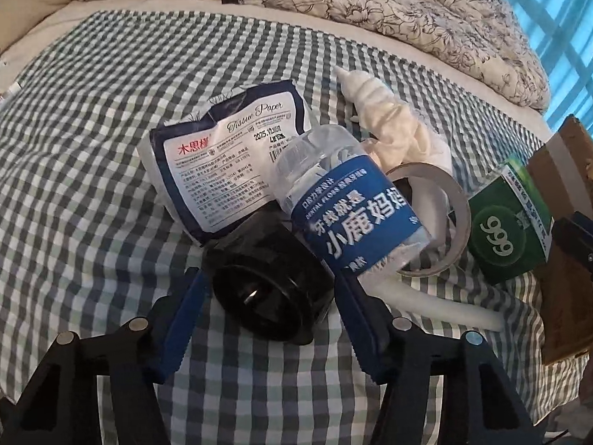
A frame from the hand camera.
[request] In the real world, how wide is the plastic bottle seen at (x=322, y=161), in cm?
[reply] Something like 5.2 cm.
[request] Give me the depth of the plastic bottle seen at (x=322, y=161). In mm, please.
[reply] 135 mm from the camera.
